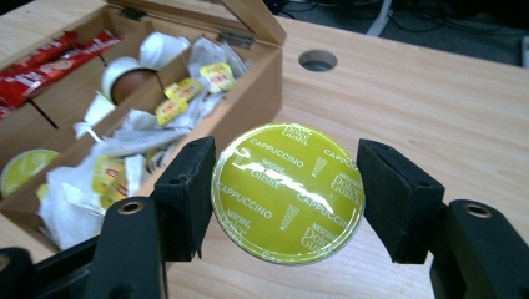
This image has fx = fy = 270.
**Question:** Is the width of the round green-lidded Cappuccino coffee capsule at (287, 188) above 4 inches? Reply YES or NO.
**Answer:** NO

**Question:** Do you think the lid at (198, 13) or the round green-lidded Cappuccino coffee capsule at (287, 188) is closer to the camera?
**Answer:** The round green-lidded Cappuccino coffee capsule

